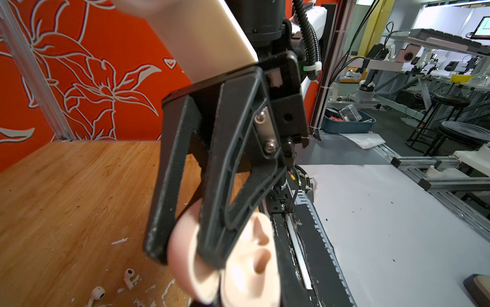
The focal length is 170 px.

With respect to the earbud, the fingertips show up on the right side of the frame.
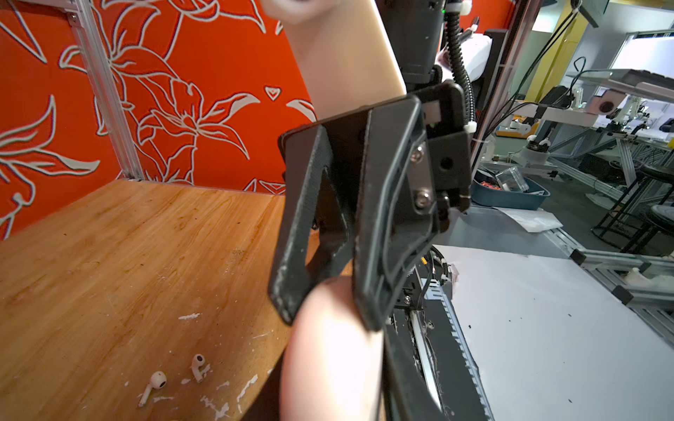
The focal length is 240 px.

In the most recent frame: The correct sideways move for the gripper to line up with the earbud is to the left.
